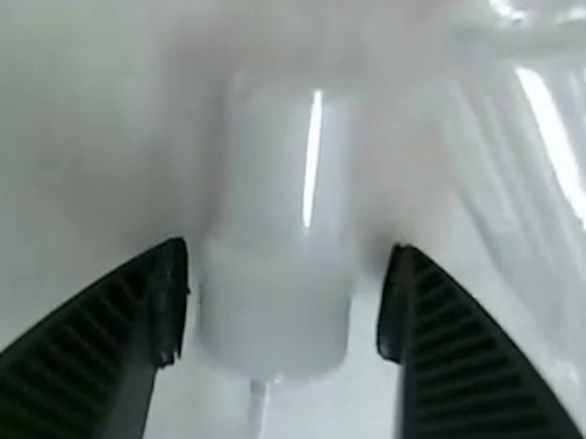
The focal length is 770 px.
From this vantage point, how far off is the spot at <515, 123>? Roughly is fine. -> 13 cm
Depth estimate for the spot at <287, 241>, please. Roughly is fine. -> 13 cm
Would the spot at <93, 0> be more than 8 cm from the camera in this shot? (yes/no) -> Yes
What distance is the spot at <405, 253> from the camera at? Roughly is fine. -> 13 cm
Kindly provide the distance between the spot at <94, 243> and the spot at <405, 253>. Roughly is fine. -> 5 cm
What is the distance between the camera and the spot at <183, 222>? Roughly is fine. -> 14 cm
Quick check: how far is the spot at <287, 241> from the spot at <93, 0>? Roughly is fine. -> 5 cm
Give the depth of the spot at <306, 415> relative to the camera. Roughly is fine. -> 15 cm
